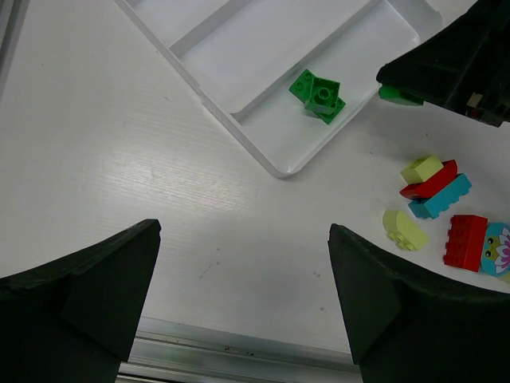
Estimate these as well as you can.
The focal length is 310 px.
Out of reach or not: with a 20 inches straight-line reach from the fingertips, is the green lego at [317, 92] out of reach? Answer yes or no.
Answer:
No
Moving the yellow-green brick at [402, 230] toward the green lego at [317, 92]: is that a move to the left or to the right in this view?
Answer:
left
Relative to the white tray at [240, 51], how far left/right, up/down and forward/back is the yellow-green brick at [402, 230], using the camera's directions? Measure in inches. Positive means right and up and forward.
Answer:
(7.2, -8.3, -0.8)
